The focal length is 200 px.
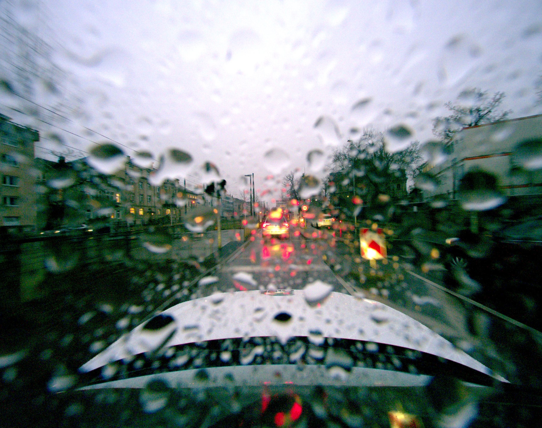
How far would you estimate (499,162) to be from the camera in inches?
692

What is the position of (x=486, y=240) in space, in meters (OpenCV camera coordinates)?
(3.99, 0.51, 3.82)

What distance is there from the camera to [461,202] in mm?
13382

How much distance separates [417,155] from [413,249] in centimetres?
223

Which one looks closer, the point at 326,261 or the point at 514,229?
the point at 514,229

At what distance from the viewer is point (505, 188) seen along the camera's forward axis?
17421mm

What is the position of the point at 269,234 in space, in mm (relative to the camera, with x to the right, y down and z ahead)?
(-321, 1248, 11709)

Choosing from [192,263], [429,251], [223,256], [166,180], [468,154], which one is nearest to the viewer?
[429,251]

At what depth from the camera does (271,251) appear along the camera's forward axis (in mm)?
11657

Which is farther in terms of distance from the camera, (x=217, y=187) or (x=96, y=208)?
(x=96, y=208)

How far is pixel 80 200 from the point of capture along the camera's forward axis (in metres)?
39.1

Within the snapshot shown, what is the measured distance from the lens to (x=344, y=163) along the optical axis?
5.35 metres

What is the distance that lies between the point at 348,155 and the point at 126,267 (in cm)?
730

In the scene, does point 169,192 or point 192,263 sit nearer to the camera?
point 192,263

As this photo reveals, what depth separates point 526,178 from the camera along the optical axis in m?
16.9

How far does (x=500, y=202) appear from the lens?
40.6 ft

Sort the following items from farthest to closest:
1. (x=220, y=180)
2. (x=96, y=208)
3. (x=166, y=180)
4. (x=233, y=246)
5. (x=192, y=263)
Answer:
(x=166, y=180) > (x=96, y=208) > (x=233, y=246) > (x=220, y=180) > (x=192, y=263)

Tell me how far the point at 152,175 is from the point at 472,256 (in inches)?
2876

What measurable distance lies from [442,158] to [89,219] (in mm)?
57758

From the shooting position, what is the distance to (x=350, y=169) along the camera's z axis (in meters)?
5.48

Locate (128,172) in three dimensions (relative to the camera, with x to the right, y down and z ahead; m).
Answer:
(-37.80, -10.36, 52.47)

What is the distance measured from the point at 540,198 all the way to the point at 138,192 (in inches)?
2721

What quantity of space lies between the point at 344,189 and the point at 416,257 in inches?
91.1
